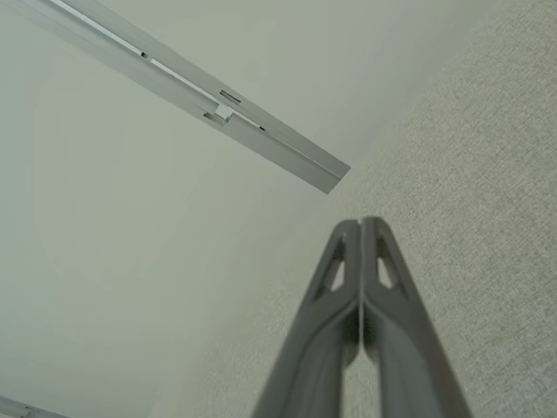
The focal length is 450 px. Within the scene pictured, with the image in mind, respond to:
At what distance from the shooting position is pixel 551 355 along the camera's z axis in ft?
0.565

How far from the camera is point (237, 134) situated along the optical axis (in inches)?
31.30

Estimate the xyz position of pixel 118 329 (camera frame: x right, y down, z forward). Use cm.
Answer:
(-36.3, 27.9, 110.9)

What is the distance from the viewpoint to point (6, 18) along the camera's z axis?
2.343 ft

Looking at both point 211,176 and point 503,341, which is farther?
point 211,176

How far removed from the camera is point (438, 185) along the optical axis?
0.967 ft

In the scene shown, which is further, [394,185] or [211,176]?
[211,176]

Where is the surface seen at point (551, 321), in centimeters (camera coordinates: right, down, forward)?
(11.6, 4.9, 17.8)

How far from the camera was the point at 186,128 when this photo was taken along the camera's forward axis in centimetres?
79.6

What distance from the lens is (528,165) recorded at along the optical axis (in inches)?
9.01

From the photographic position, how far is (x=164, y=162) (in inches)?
33.02

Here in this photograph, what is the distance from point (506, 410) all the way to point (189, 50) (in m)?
0.670

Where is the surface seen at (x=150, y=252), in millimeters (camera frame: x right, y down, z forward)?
(-252, 88, 963)

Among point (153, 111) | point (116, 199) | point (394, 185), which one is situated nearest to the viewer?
point (394, 185)

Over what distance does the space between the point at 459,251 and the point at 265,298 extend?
275 mm

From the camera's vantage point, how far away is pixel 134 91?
766mm

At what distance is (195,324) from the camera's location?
107.9 centimetres

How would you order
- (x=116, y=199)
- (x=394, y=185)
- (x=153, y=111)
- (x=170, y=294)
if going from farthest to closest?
(x=170, y=294), (x=116, y=199), (x=153, y=111), (x=394, y=185)

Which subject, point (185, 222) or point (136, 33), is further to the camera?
point (185, 222)

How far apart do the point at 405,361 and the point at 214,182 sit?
801mm

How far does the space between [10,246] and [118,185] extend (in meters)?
0.288

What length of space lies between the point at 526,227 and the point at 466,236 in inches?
1.57

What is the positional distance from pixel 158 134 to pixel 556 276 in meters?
0.719
